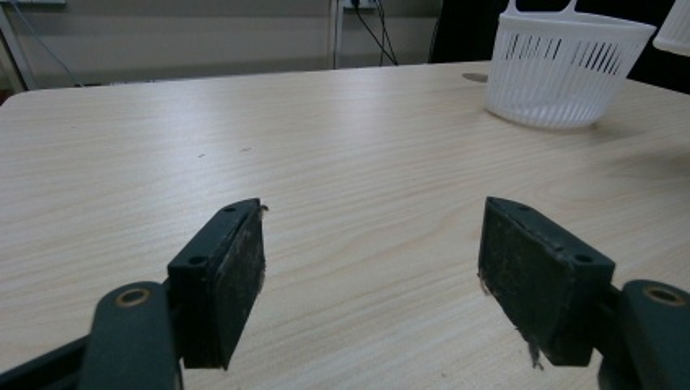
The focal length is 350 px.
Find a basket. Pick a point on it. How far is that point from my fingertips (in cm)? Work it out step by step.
Where the fingertips would meet: at (375, 218), depth: about 11.4 cm
Basket: at (560, 73), depth: about 33.1 cm
Ahead = object depth - fingertip depth = 33.1 - 11.4 = 21.7 cm
Right of the fingertips: about 19.4 cm
Down from the fingertips: about -12.2 cm
Distance = sqrt(ahead^2 + right^2 + down^2) = sqrt(21.7^2 + 19.4^2 + (-12.2)^2) = 31.6 cm
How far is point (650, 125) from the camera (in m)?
0.404
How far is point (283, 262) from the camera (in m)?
0.179
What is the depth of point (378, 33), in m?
1.681
